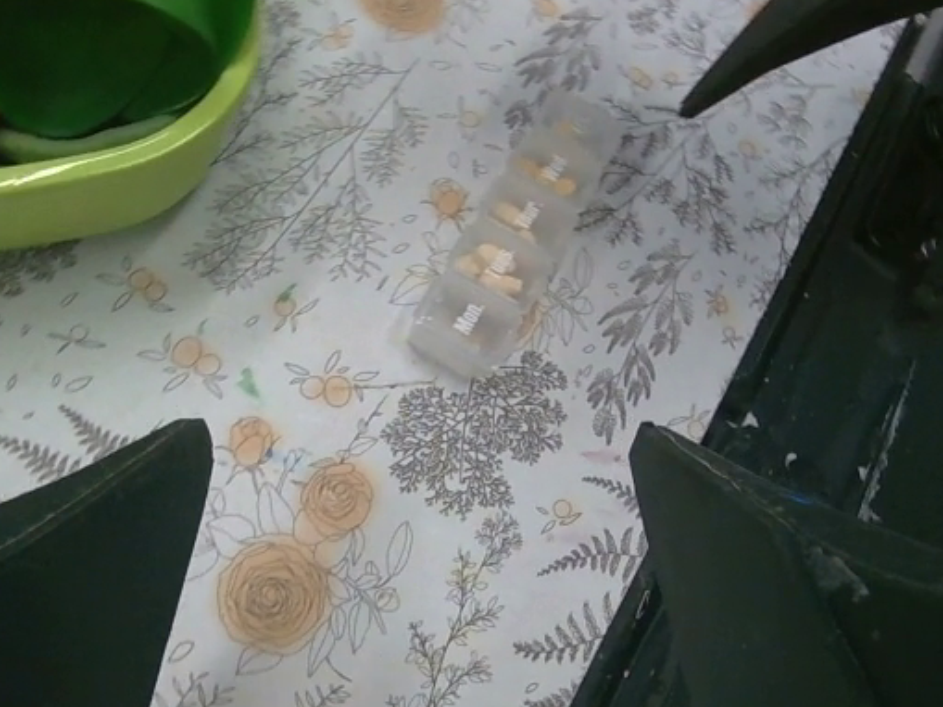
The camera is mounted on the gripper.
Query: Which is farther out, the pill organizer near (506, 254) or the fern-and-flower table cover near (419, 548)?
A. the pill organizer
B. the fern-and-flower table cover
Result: A
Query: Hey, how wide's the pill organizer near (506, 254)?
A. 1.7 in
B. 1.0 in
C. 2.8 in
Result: A
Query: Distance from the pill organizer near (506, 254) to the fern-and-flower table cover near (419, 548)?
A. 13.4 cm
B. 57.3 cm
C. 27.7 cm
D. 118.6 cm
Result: A
